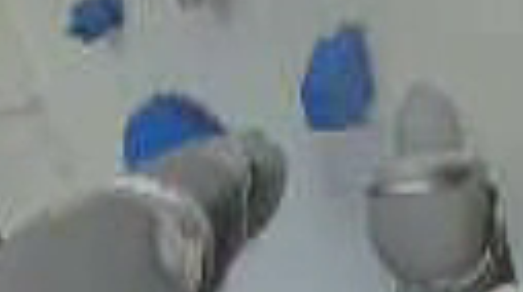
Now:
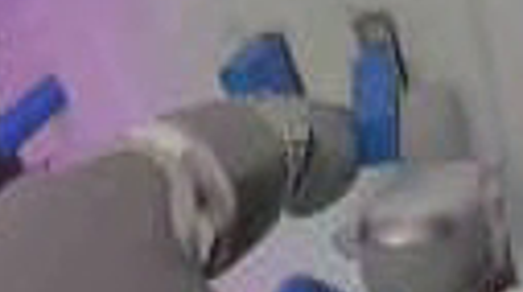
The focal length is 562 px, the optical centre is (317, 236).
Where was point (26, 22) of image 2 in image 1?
out of view
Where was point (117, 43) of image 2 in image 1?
out of view
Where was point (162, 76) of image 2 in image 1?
out of view
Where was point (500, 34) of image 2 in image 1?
out of view
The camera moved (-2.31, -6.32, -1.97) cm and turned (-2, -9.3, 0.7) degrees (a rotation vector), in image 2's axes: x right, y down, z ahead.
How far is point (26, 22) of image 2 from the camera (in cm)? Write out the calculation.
Same point in image 1: out of view, so can't triangulate
Depth ≈ 25.6 cm
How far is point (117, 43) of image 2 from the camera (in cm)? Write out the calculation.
Same point in image 1: out of view, so can't triangulate
Depth ≈ 21.8 cm
